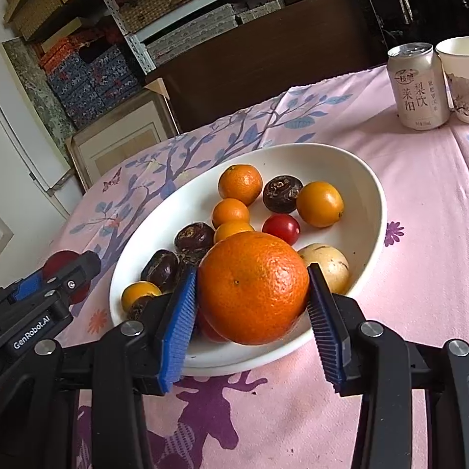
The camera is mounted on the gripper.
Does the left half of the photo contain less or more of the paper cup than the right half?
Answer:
less
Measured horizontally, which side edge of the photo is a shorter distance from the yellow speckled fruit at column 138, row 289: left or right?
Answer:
left
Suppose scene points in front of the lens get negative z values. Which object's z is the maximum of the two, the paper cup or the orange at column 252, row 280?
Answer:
the orange
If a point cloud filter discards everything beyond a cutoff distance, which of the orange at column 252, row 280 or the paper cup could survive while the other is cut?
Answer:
the orange
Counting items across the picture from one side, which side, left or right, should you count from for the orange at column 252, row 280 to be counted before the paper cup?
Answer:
left
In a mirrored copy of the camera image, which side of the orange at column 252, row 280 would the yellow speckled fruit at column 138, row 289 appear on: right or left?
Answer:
right
